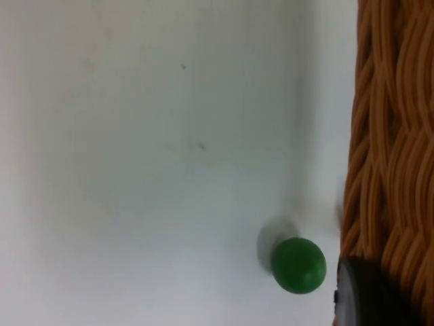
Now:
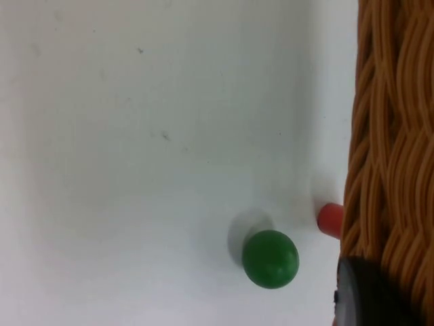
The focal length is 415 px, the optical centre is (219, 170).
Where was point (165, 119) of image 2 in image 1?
[199, 132]
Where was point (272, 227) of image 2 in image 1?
[299, 235]
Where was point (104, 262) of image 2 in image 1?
[143, 268]
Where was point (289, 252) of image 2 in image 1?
[317, 259]
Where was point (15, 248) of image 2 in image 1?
[63, 255]
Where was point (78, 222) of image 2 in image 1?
[120, 230]
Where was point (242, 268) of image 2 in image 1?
[270, 274]
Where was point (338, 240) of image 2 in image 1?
hidden
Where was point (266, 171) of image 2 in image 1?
[293, 181]
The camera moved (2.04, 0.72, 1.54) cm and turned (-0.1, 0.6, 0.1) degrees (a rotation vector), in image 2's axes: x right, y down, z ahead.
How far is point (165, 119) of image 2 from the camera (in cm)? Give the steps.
Match in image 1: (199, 132)
Lens distortion: small
Corrected for the turn = (199, 132) rotated by (0.1, -0.6, -0.1) degrees = (195, 131)
Disparity in x = 195 - 165 = 30 px
Pixels from centre = 195 - 219 = -24 px
Depth = (focal length · move right - pixels from centre · move ahead) / disparity = (415 · 2.04 - (-24) · 1.54) / 30 = (846.6 - (-36.96)) / 30 = 883.56 / 30 = 29.5 cm
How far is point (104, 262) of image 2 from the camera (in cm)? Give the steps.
Match in image 1: (143, 268)
Lens distortion: small
Corrected for the turn = (143, 268) rotated by (0.1, -0.6, -0.1) degrees = (139, 268)
Disparity in x = 139 - 104 = 35 px
Pixels from centre = 139 - 219 = -80 px
Depth = (focal length · move right - pixels from centre · move ahead) / disparity = (415 · 2.04 - (-80) · 1.54) / 35 = (846.6 - (-123.2)) / 35 = 969.8 / 35 = 27.7 cm
